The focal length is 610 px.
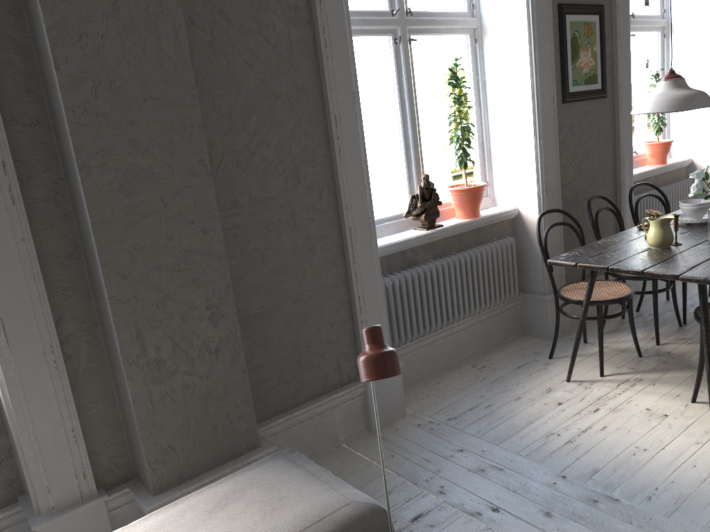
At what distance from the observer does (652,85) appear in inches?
209

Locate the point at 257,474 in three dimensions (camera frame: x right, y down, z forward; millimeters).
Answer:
(-418, 703, 2073)

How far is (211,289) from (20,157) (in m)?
0.79

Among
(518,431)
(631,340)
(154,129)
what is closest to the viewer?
(154,129)

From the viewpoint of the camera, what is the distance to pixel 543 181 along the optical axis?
156 inches

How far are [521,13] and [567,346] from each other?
2116 mm

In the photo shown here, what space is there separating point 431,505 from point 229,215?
4.90ft

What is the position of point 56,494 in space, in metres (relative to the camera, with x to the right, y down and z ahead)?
(-1.21, 0.85, 2.28)

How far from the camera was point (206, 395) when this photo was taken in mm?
2438

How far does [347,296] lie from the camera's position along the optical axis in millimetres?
3079

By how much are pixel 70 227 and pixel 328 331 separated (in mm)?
1263

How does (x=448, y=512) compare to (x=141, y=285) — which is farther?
(x=448, y=512)

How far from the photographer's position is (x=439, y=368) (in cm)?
384

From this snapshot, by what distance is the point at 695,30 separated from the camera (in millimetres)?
5328

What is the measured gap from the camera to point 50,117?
7.09ft

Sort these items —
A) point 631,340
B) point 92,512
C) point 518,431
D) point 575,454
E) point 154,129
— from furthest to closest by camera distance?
1. point 631,340
2. point 518,431
3. point 575,454
4. point 92,512
5. point 154,129

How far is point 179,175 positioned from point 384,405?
5.35 feet

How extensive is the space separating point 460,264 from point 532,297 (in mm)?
664

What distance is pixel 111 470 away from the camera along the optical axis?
243 centimetres

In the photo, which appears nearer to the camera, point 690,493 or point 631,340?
point 690,493

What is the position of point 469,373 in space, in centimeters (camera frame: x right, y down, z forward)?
(54, 66, 378)

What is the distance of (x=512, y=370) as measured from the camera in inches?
148

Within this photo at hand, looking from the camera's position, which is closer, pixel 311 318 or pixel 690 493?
pixel 690 493
